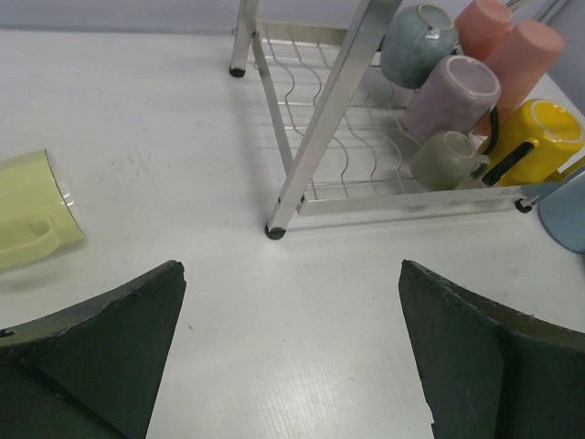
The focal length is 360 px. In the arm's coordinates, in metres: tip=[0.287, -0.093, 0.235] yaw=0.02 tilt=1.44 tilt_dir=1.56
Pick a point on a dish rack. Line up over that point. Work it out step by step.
Dish rack: pixel (327, 105)
Going straight down, the gripper lands at: (235, 364)
Offset right in the picture: about 0.030 m
Offset up in the picture: about 0.140 m
Picture right, in the arm's axes = (cos(yaw), sin(yaw)) = (cos(0.02), sin(0.02)) = (1.000, 0.020)
Picture up, in the arm's axes = (-sin(yaw), cos(yaw)) = (-0.020, 1.000)
Move = offset right * picture right + offset up * picture up = 0.030 * (1.000, 0.020) + 0.140 * (-0.020, 1.000) = (0.027, 0.141) m
Goal = tip + move = (0.287, -0.093) + (0.027, 0.141) = (0.314, 0.048) m
Distance to move = sqrt(0.027^2 + 0.141^2) = 0.144 m
Lined up before moving (within 0.02 m)? 0.144 >= 0.02, so no
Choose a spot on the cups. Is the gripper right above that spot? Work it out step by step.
Cups: pixel (452, 91)
Going straight down, the gripper lands at: (235, 364)
Offset right in the picture: about 0.207 m
Offset up in the picture: about 0.283 m
Picture right, in the arm's axes = (cos(yaw), sin(yaw)) = (cos(0.02), sin(0.02)) = (1.000, 0.020)
Picture up, in the arm's axes = (-sin(yaw), cos(yaw)) = (-0.020, 1.000)
Move = offset right * picture right + offset up * picture up = 0.207 * (1.000, 0.020) + 0.283 * (-0.020, 1.000) = (0.201, 0.287) m
Goal = tip + move = (0.287, -0.093) + (0.201, 0.287) = (0.488, 0.194) m
Distance to move = sqrt(0.201^2 + 0.287^2) = 0.350 m
Lined up (within 0.02 m)? 0.350 >= 0.02, so no
